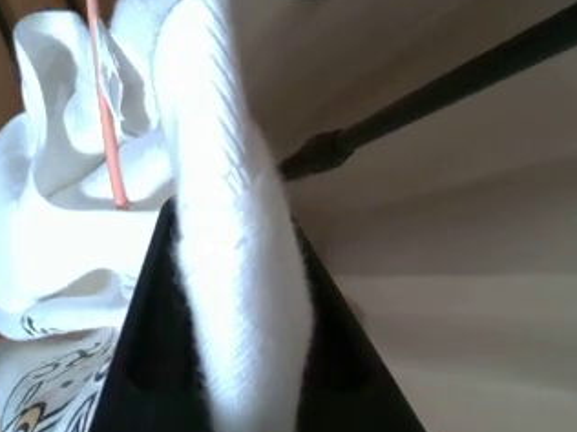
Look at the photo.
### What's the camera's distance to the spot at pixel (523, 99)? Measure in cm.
67.3cm or so.

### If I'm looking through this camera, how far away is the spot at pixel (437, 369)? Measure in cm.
That's 114.5cm.

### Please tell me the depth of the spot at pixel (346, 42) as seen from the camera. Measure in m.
Approximately 0.882m.

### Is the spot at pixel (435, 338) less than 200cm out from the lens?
Yes

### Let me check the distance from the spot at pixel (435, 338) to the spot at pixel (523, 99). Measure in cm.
Close to 54.4cm.

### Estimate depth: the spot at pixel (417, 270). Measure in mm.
About 1028mm.

